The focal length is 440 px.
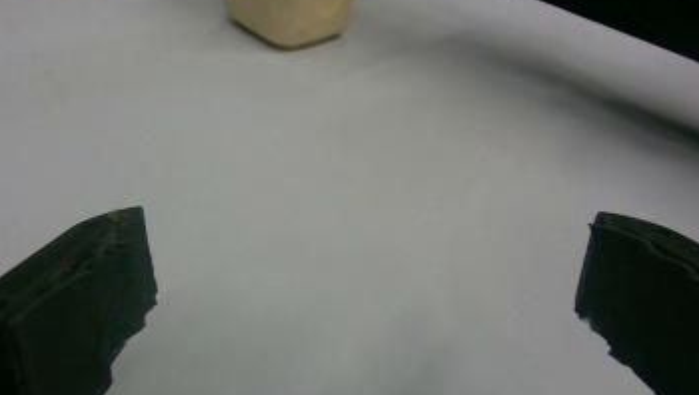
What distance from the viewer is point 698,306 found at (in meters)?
0.065

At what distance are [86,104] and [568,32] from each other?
0.473m

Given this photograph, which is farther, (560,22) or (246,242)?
(560,22)

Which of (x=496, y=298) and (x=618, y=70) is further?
(x=618, y=70)

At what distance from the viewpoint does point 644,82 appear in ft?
1.379

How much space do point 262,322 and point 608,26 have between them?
577 millimetres

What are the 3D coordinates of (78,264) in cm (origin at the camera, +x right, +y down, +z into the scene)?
(-4.0, 1.0, 6.2)

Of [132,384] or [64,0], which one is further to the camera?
[64,0]

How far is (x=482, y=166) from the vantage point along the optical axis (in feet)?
0.889

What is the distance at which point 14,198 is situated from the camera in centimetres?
18.2

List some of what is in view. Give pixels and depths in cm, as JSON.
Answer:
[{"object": "cup", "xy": [292, 4], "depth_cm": 30.5}]

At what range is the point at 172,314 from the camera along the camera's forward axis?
16.0 cm

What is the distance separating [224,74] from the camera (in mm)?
291

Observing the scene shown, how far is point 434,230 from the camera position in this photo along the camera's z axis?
0.729ft

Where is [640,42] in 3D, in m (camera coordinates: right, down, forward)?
(0.324, -0.173, 0.508)

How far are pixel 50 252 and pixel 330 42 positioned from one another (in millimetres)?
326

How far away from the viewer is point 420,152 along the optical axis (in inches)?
10.58

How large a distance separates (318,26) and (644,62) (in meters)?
0.345
